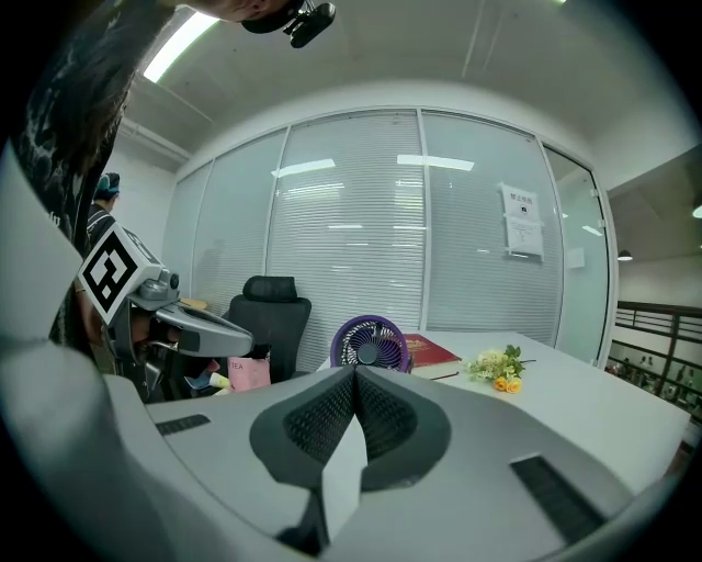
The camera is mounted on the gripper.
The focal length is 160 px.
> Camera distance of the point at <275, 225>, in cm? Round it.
112 centimeters from the camera.
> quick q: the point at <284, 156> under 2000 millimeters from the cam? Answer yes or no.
Yes.
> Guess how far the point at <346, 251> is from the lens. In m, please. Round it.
1.02 meters.
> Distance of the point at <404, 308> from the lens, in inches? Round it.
Estimated at 37 inches.
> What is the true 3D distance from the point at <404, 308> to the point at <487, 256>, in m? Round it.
Just about 0.62 meters.
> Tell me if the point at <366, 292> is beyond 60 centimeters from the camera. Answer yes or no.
Yes.
